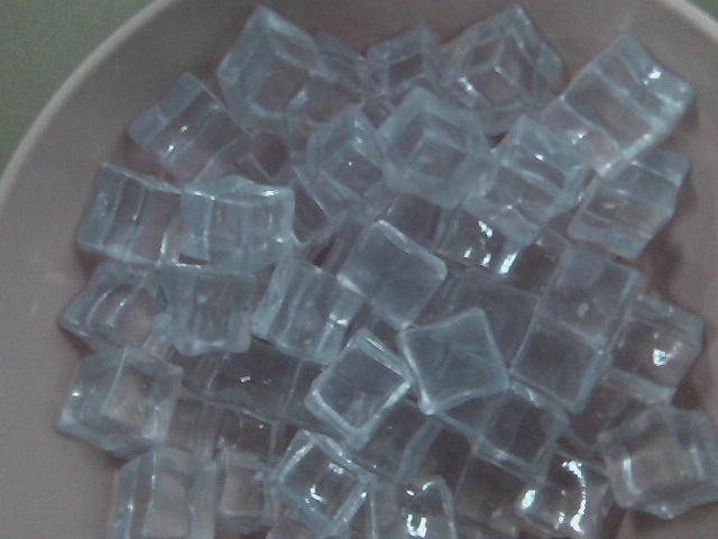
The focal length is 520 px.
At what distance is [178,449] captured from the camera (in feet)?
0.470

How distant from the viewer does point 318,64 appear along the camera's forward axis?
13.5cm

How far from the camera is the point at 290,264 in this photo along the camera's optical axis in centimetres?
14.4

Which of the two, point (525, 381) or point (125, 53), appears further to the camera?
point (525, 381)

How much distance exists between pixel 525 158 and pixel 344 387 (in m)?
0.078

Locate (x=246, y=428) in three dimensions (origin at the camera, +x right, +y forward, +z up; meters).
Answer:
(-0.032, 0.149, -0.044)

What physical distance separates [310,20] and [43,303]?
9.6 cm

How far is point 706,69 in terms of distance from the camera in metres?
0.112

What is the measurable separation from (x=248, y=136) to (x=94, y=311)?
61mm

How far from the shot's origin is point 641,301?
0.469 feet

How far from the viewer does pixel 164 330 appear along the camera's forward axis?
141mm

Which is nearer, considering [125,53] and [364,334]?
[125,53]

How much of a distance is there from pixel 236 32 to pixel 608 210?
0.344ft

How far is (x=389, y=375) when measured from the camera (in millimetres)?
142

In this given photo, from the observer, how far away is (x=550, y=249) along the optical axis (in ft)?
0.474

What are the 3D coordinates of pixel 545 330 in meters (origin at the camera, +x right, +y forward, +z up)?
(0.051, 0.143, -0.016)

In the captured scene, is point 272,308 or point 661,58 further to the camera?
point 272,308

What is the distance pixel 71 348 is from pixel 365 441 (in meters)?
0.082

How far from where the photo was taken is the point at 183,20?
0.386 feet

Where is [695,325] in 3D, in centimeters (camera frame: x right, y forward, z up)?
(9.1, 14.0, -1.4)

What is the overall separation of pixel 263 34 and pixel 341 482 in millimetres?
119
